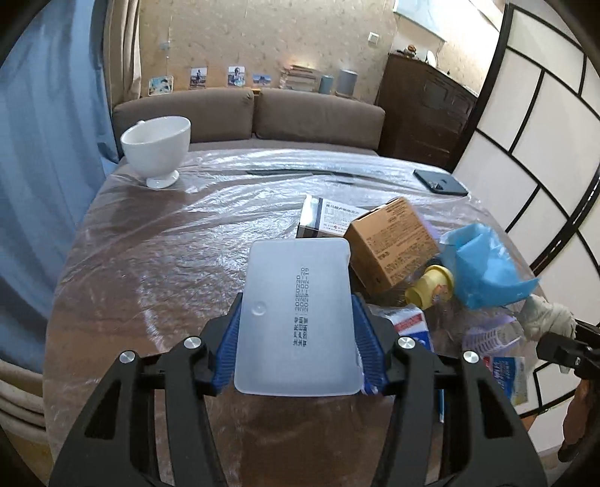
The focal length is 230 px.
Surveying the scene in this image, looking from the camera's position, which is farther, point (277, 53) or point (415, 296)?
point (277, 53)

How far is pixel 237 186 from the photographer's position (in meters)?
0.302

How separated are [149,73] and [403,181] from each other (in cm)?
189.0

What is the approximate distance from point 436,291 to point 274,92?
5.260 ft

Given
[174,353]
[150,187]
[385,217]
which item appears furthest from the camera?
[150,187]

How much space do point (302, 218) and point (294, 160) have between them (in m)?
0.177

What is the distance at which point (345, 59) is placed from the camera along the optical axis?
149.4cm

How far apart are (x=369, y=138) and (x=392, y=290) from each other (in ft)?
6.132

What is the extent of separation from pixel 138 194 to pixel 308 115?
1.515 meters

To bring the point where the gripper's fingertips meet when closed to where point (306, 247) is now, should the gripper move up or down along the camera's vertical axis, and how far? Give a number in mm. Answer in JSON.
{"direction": "up", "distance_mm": 33}

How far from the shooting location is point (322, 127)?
155.8 centimetres

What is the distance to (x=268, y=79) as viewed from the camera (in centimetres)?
145.4

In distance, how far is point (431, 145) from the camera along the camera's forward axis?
6.042 feet

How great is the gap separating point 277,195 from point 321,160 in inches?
5.83

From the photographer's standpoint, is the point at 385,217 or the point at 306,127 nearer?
the point at 385,217

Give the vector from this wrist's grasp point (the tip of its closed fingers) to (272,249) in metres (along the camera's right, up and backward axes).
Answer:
(-0.014, 0.031, -0.001)

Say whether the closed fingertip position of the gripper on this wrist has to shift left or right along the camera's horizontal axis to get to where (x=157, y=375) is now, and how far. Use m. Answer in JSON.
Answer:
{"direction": "left", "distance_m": 0.049}

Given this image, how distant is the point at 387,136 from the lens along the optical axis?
182.1 cm

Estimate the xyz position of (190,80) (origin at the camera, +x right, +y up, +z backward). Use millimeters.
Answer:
(-801, 1215, -1249)

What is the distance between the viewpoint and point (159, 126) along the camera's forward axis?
250 millimetres

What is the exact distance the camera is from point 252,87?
1438mm

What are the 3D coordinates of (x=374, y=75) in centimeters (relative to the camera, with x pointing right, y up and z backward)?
(72.5, 159.4, -165.9)

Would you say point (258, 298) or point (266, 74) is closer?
point (258, 298)

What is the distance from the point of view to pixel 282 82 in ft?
4.822

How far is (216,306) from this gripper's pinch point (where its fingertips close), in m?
0.091

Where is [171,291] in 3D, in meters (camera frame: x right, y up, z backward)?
(-0.115, -0.043, -0.183)

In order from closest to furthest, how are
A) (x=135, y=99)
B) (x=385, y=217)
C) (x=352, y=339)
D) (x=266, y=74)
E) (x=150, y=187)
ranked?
(x=352, y=339) < (x=385, y=217) < (x=150, y=187) < (x=135, y=99) < (x=266, y=74)
